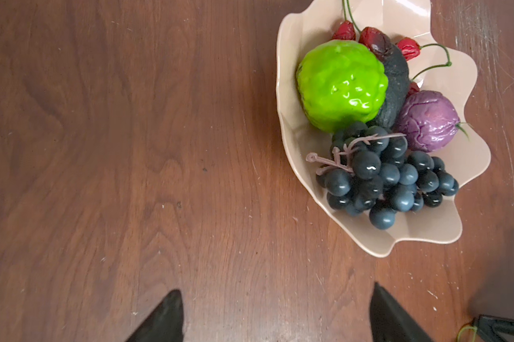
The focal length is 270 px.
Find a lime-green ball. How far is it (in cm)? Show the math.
Position in the image: (341, 77)
Edge pixels: (300, 95), (384, 70)
Size in the image = √((384 − 300)² + (95 − 70)²) = 88 px
Actual size ≈ 7.5 cm
Depth = focal length × actual size ÷ size in the image = 270 × 7.5 ÷ 88 = 23.0 cm
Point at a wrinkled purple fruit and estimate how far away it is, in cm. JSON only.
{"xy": [428, 120], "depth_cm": 26.4}
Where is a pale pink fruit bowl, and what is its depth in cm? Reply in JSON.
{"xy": [397, 12], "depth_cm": 30.5}
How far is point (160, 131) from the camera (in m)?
0.227
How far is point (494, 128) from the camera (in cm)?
41.8
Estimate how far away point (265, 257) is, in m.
0.245
